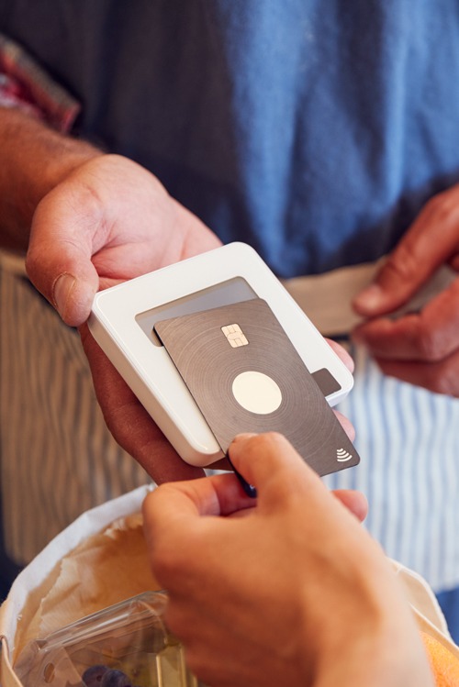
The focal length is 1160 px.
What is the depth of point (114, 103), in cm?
64.5
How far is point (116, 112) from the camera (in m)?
0.647
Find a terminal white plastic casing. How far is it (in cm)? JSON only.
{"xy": [156, 359], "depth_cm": 50.6}
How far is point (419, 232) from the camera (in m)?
0.637
